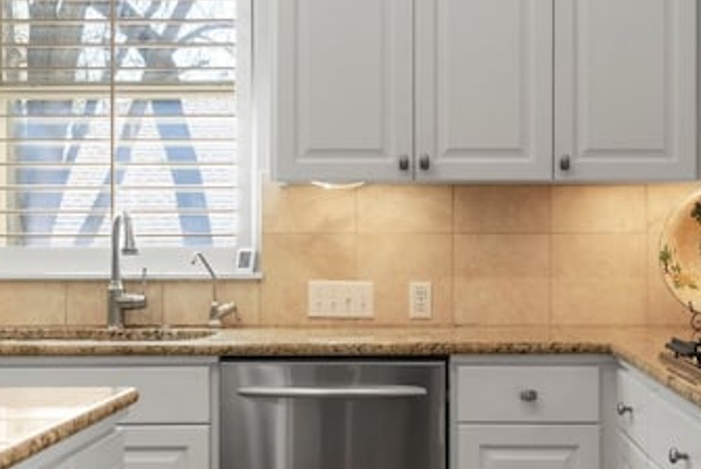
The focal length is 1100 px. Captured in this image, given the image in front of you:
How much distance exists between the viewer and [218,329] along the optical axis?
3.44 m

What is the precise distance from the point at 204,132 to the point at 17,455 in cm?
225

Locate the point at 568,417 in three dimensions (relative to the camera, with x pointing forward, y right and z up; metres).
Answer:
(2.89, 0.58, -0.49)

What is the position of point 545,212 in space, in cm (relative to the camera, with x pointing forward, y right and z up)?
(344, 61, 7)

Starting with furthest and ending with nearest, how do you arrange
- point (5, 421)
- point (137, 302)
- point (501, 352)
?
point (137, 302), point (501, 352), point (5, 421)

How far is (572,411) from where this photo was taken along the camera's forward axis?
2.89 metres

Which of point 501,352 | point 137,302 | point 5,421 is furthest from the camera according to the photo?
point 137,302

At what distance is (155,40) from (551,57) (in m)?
1.29

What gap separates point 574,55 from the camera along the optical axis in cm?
311

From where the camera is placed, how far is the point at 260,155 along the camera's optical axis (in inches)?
140

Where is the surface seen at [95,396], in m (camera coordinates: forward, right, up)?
(1.87, -0.42, -0.27)

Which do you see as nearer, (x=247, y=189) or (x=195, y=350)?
(x=195, y=350)

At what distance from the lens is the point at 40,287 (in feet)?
11.7

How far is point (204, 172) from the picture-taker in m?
3.60

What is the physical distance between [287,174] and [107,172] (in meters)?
0.75

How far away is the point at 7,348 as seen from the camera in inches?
116

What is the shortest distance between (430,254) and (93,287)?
1.07 m

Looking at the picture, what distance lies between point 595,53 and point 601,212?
1.85 feet

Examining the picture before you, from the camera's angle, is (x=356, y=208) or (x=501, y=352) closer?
(x=501, y=352)

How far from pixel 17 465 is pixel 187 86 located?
87.9 inches

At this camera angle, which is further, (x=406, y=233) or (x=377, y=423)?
(x=406, y=233)

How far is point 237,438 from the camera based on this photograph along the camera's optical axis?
2.94m

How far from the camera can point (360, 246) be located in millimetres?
3492
